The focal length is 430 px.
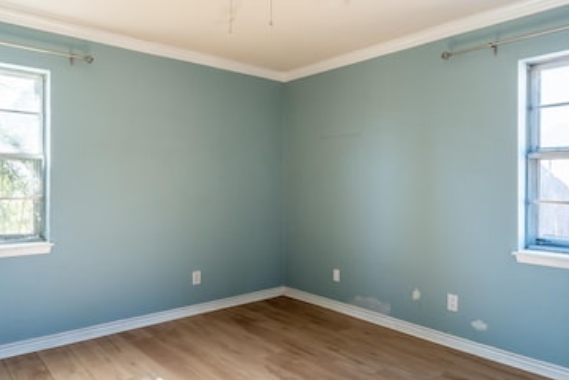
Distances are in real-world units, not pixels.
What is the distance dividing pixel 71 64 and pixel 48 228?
4.28 feet

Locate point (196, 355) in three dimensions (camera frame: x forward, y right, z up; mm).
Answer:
(3219, -643, -1227)

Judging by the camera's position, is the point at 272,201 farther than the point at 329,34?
Yes

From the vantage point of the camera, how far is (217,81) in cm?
430

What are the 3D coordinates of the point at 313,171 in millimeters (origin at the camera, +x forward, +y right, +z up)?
(4473, 319, 193)

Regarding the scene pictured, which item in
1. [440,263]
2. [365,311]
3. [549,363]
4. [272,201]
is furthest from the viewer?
[272,201]

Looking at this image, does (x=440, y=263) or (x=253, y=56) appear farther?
(x=253, y=56)

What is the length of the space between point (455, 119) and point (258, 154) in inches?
83.5

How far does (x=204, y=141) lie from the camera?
13.8 ft

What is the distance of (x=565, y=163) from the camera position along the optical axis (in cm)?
280

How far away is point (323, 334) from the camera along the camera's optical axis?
360 centimetres

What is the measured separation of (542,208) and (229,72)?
3085 millimetres

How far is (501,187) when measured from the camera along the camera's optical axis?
2.99 metres

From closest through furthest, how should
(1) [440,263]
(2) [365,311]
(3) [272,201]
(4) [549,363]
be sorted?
1. (4) [549,363]
2. (1) [440,263]
3. (2) [365,311]
4. (3) [272,201]

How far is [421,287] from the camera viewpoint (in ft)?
11.5

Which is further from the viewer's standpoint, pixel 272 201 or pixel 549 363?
pixel 272 201

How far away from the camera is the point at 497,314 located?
3.02m

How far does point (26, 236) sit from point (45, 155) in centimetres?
64

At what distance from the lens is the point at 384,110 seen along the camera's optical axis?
3.77 m

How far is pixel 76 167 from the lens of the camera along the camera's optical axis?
3489mm

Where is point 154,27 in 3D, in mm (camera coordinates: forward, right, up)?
(3434, -1029, 1291)

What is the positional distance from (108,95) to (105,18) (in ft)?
2.10

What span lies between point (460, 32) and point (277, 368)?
9.27 feet
